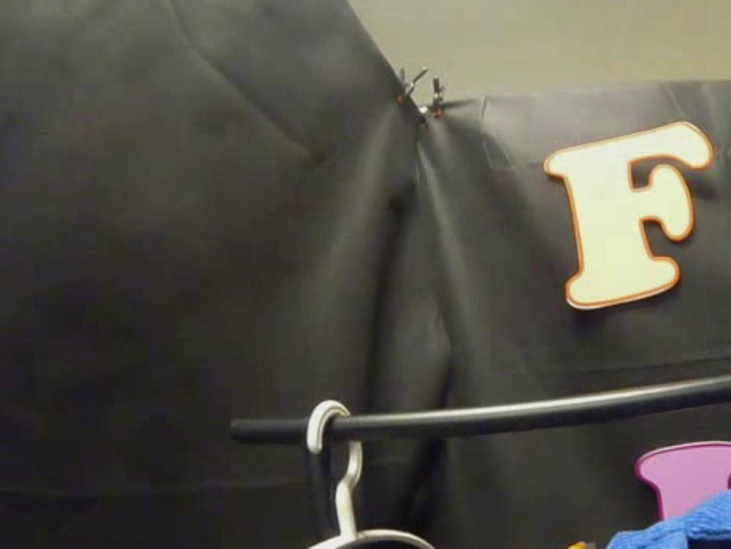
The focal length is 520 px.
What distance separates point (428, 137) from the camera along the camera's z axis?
910 mm

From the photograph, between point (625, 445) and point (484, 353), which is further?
point (484, 353)

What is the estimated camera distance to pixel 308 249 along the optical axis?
528 millimetres

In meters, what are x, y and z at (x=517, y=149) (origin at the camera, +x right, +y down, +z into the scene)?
(0.242, -0.240, 0.803)

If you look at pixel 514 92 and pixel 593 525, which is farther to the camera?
pixel 514 92

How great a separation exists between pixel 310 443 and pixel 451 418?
0.078m

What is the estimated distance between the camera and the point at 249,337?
420mm

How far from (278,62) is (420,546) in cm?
54.8

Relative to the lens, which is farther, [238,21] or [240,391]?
[238,21]

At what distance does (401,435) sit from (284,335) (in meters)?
0.216

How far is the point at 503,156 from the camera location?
810 mm

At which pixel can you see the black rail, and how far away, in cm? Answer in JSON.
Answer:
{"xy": [606, 403], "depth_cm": 22.6}

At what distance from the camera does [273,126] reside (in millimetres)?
518

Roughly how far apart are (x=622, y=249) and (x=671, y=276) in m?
0.083

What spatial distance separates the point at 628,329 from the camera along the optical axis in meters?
0.597

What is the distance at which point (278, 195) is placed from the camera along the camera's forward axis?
0.508 meters

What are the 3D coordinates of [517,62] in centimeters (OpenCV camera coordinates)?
(50.2, -93.5, 174.7)

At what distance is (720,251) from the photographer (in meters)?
0.567
